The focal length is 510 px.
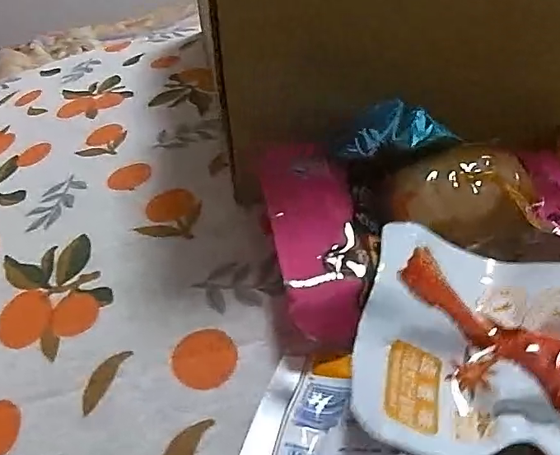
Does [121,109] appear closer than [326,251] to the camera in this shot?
No

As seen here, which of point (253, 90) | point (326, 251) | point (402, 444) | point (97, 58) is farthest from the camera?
point (97, 58)

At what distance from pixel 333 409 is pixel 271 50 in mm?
111

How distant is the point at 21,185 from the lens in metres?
0.234

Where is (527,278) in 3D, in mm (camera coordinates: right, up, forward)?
(70, -12, 132)

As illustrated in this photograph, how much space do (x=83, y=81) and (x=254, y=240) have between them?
0.218 metres

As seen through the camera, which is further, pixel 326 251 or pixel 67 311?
pixel 67 311

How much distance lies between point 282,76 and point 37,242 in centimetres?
12.0

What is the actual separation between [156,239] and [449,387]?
12.2 cm

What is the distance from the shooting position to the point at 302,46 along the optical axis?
0.158 meters

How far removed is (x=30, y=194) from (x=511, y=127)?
21.9 cm

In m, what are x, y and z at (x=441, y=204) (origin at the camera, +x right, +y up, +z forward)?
(0.049, 0.008, 0.151)

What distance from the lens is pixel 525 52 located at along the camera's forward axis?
0.554 feet

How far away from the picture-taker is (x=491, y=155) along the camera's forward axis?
159mm

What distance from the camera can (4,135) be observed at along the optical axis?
0.924 ft

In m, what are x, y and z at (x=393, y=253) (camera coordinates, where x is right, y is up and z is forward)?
(0.031, -0.007, 0.138)

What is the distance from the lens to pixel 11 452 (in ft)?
0.421

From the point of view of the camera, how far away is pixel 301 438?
11.8cm

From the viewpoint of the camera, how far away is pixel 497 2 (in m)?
0.153

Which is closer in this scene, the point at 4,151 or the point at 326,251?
the point at 326,251

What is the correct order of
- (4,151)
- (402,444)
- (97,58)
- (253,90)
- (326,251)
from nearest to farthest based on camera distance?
(402,444) < (326,251) < (253,90) < (4,151) < (97,58)

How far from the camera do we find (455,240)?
0.491 ft

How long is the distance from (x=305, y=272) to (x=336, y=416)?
0.137 ft
